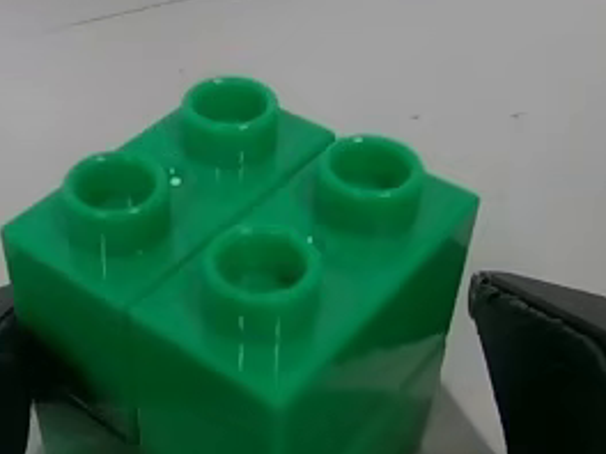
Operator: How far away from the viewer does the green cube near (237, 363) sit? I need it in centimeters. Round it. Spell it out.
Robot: Seven centimetres.
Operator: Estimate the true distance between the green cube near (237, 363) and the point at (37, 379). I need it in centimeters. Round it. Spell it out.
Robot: Three centimetres.
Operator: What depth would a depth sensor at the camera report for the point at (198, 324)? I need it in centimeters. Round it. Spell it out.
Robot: Eight centimetres.
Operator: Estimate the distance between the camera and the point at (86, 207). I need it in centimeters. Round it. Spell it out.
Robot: Eight centimetres.
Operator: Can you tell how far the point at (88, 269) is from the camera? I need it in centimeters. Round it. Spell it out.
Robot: Eight centimetres.
